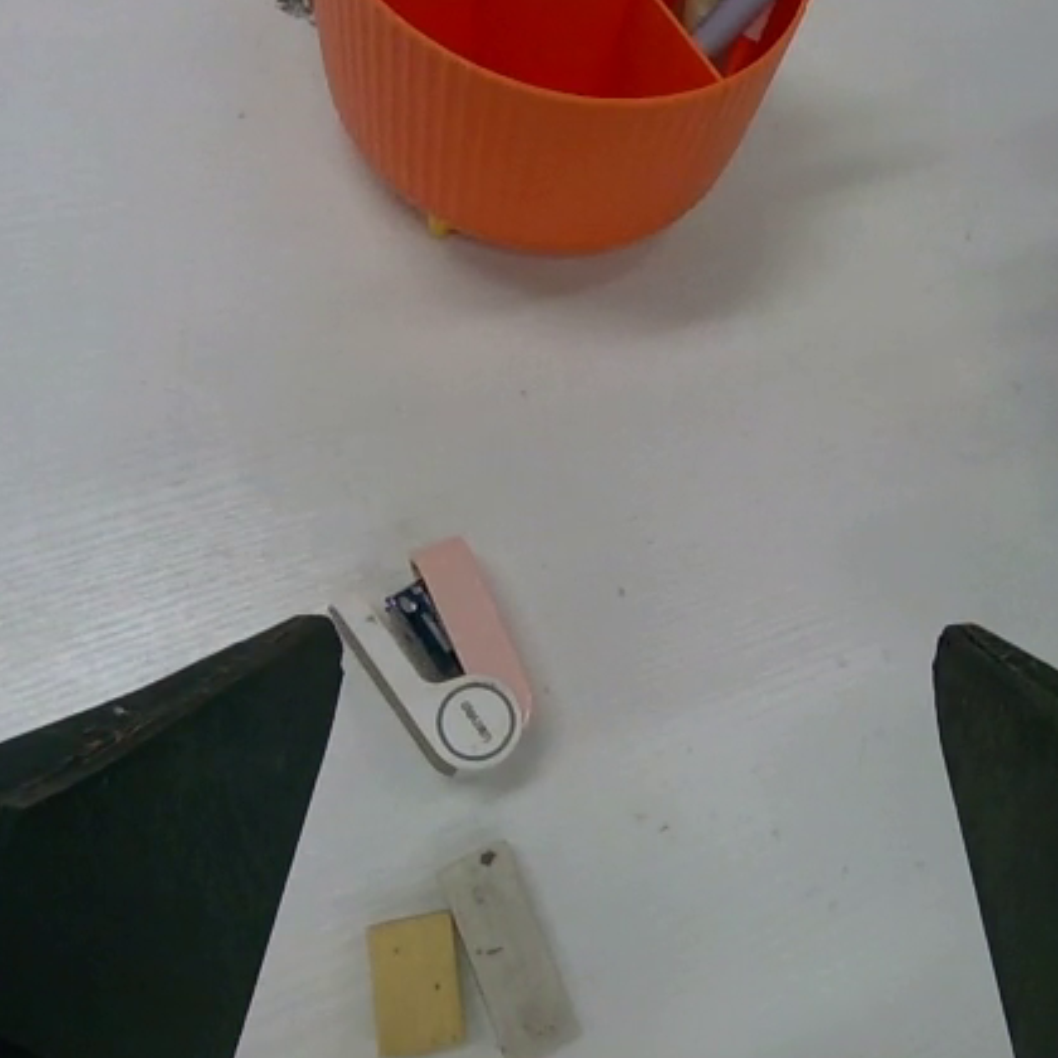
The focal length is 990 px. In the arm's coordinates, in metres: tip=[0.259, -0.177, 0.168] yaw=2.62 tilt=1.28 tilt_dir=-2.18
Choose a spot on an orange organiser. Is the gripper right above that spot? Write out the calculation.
Orange organiser: pixel (502, 46)
Where the gripper would land: (501, 775)
Gap right in the image ~ -0.024 m
Gap up in the image ~ 0.208 m
Image right, in the arm's axes = (cos(yaw), sin(yaw)) = (cos(2.62), sin(2.62)) = (-0.867, 0.498)
Image up, in the arm's axes = (-sin(yaw), cos(yaw)) = (-0.498, -0.867)
Move = gap right * image right + gap up * image up = -0.024 * (-0.867, 0.498) + 0.208 * (-0.498, -0.867) = (-0.083, -0.192) m
Target = tip + move = (0.259, -0.177) + (-0.083, -0.192) = (0.176, -0.369) m
Distance to move = sqrt((-0.083)**2 + (-0.192)**2) = 0.209 m
Lined up (within 0.02 m)? 0.209 >= 0.02, so no
